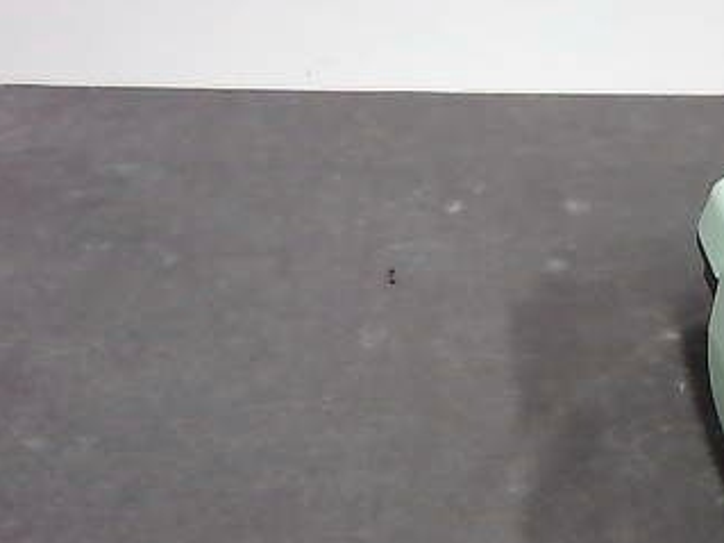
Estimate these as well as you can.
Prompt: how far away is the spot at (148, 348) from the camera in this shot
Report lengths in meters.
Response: The camera is separated from the spot at (148, 348) by 0.422 m.

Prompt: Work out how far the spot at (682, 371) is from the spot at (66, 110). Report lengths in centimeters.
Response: As the crow flies, the spot at (682, 371) to the spot at (66, 110) is 45.4 cm.

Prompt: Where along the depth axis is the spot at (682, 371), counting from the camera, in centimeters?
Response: In this image, the depth of the spot at (682, 371) is roughly 38.6 cm.

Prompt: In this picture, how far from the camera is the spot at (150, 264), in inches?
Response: Measured from the camera, the spot at (150, 264) is 19.2 in away.

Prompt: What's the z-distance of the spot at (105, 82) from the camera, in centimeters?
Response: The spot at (105, 82) has a depth from the camera of 73.0 cm.

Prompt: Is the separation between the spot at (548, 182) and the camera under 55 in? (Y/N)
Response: Y.

